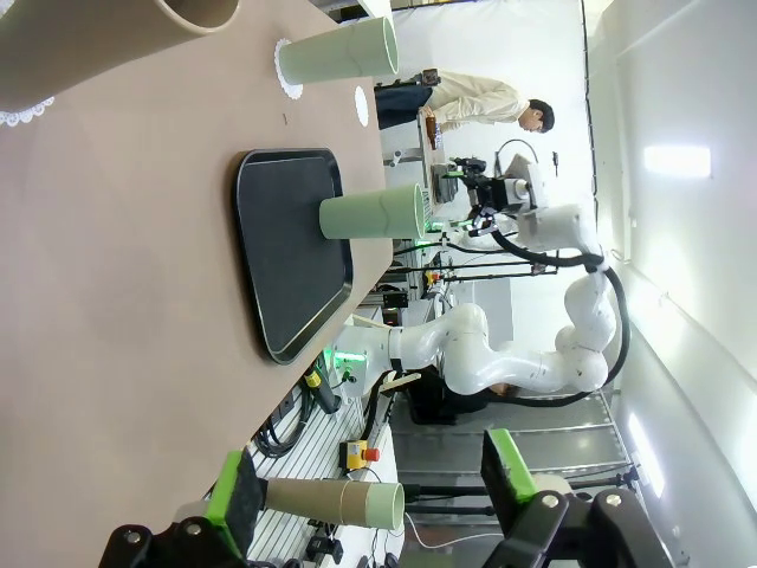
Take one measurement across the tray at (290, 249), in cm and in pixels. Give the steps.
Physical span ≈ 26.3 cm
Opposite edges: (280, 151), (308, 340)
Apparent span = sqrt((308 - 280)^2 + (340 - 151)^2) = 191 px
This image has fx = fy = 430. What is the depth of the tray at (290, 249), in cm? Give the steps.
Depth = focal length * physical span / apparent span = 430 * 26.3 / 191 = 59.2 cm
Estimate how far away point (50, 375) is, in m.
0.214
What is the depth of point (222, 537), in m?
0.086
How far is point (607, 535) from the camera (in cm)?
7.7
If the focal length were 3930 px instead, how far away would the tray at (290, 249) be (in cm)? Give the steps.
Depth = focal length * physical span / apparent span = 3930 * 26.3 / 191 = 541.1 cm
